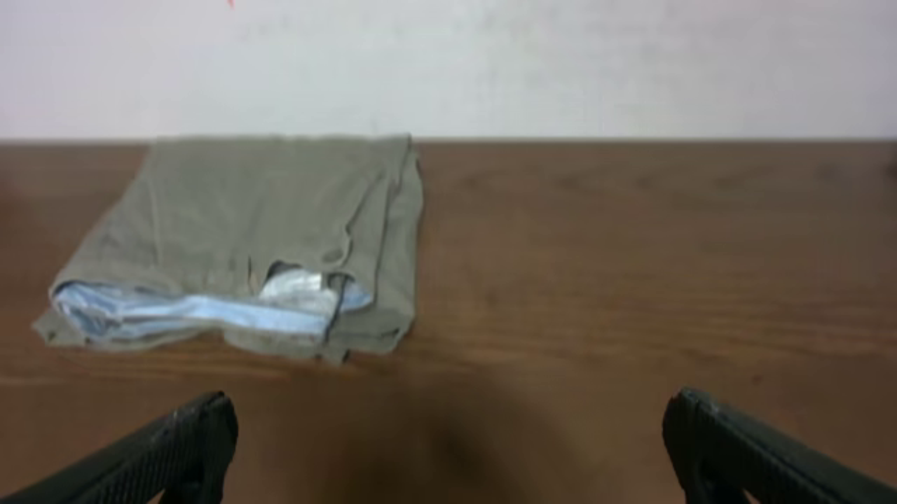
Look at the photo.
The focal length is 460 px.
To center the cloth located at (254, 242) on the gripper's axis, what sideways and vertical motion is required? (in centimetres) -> 17.3 centimeters to the left, 9.4 centimeters down.
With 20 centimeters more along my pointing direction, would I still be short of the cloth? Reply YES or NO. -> YES.
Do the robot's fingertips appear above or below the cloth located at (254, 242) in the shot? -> Below.
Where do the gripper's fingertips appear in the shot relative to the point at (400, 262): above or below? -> Below.
